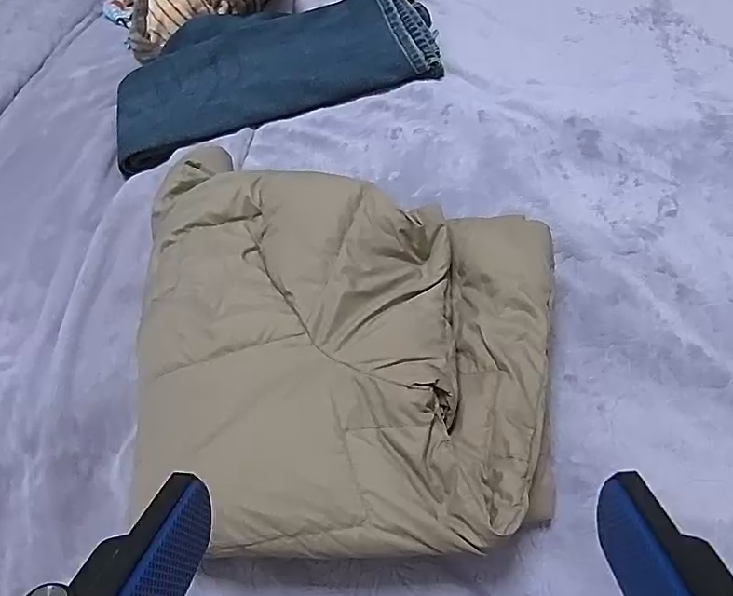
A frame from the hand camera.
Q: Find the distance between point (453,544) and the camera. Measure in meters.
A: 0.281 meters.
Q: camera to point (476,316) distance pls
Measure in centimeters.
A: 36.6 centimeters.
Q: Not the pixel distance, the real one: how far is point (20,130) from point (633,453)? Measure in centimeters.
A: 91.3 centimeters.
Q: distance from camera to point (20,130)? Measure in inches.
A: 29.8 inches.
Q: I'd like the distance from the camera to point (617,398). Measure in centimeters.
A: 39.2 centimeters.
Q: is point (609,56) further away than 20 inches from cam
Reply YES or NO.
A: YES.
